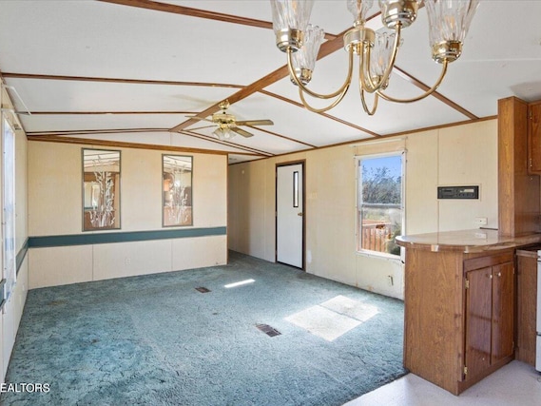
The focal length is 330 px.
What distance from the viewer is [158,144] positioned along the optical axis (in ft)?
19.0

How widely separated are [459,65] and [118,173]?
5.11 metres

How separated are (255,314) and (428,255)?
216 centimetres

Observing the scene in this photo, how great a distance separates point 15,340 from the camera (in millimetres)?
3119

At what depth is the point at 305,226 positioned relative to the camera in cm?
610

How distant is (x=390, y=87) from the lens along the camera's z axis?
292 cm

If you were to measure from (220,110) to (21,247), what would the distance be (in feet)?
9.47

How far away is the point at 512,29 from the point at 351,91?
1.37 metres

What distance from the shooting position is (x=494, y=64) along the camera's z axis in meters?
2.42

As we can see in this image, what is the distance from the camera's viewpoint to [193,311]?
399cm

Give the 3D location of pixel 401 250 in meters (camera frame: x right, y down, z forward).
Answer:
(1.79, 0.65, 4.46)

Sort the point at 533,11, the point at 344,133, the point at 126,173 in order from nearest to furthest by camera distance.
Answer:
the point at 533,11
the point at 344,133
the point at 126,173

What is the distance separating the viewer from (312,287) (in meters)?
5.04

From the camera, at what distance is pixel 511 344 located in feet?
9.37

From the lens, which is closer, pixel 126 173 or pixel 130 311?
pixel 130 311

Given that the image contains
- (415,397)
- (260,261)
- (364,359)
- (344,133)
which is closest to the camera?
(415,397)

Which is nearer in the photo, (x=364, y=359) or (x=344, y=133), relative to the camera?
(x=364, y=359)

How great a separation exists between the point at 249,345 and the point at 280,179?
4.10 meters

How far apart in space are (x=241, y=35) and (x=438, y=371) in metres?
2.79

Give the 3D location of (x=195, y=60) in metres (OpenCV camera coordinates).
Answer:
(-0.56, -1.07, 2.44)

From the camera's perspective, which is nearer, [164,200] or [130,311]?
[130,311]

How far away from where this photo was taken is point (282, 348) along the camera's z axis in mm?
3023

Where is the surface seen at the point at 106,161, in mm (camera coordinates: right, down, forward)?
(-2778, -707, 5468)
